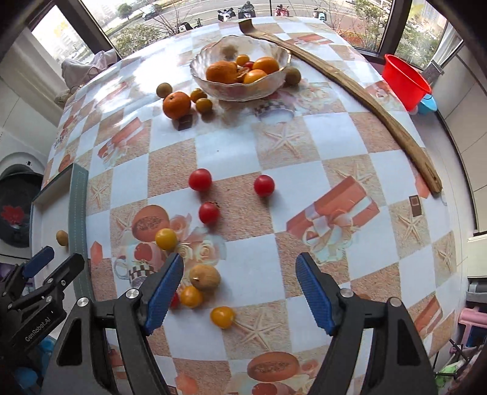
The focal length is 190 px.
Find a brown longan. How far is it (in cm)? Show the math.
Location: (204, 276)
Opposite edges: (193, 266), (216, 288)
Size in pixels = √((216 − 193)² + (288 − 266)²) = 32 px
Physical size ≈ 2.7 cm
Depth = focal length × physical size / size in pixels = 190 × 2.7 / 32 = 16.0 cm
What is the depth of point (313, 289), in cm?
8.1
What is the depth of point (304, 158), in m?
0.184
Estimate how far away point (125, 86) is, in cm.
27.7
